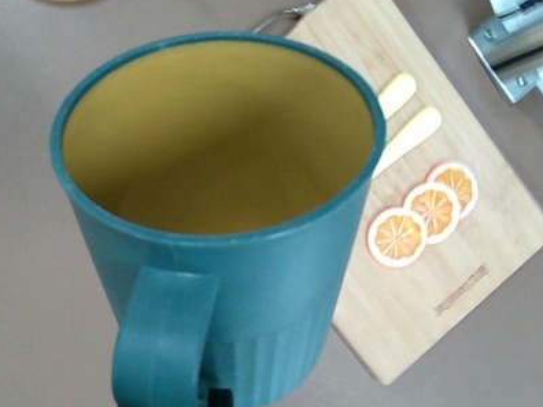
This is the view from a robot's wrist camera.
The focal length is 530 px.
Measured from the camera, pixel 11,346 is 45 cm away.
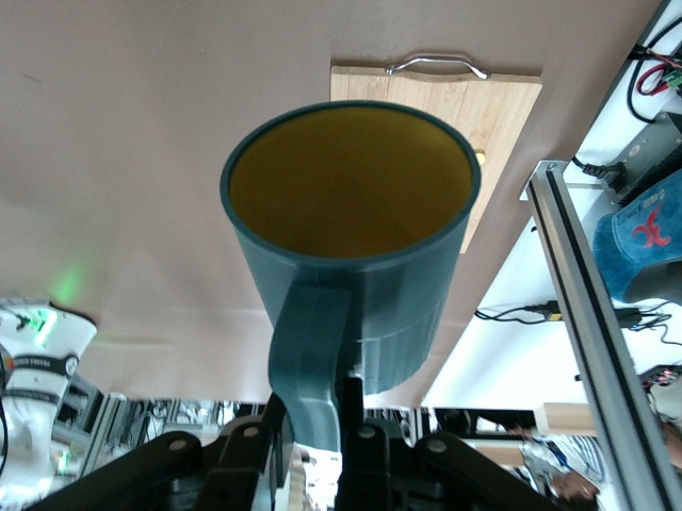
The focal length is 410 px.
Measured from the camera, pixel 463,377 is 131 cm away.
